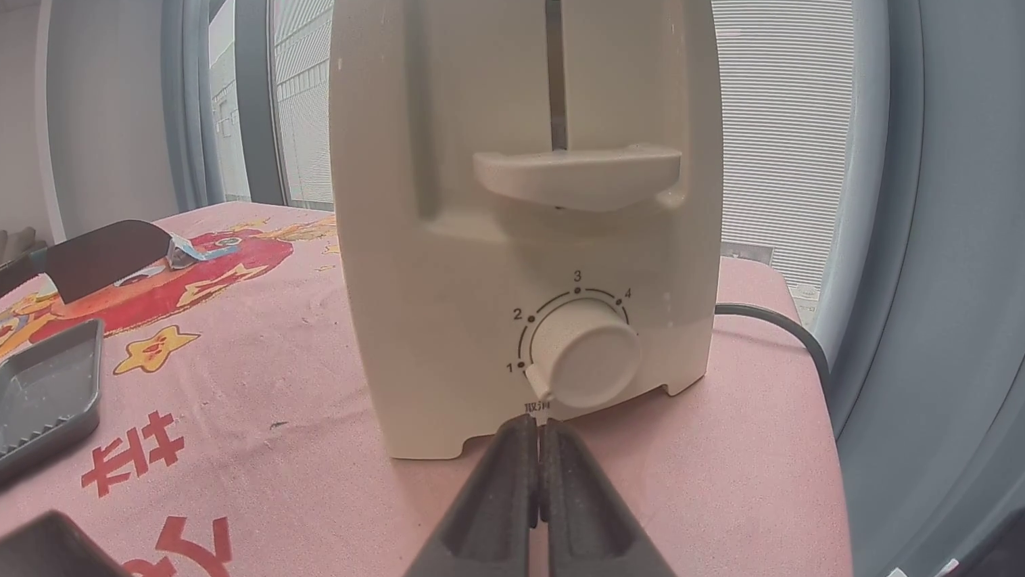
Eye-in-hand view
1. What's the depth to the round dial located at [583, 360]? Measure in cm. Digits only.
9.0
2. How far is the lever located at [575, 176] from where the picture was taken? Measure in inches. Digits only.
2.8
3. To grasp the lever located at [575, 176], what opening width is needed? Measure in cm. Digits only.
1.2
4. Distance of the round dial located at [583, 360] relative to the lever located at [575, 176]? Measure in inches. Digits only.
1.9
